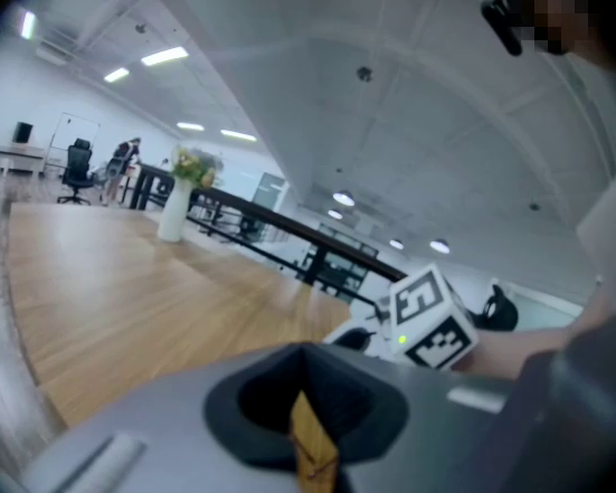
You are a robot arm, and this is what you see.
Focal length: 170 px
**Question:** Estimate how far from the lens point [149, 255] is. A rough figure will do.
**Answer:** 14 in

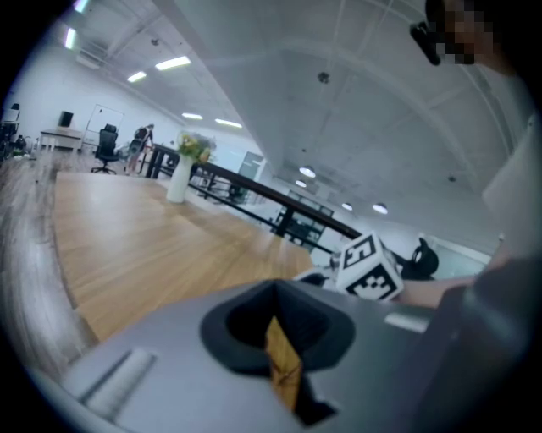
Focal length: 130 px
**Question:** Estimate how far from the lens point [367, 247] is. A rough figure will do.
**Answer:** 6 in

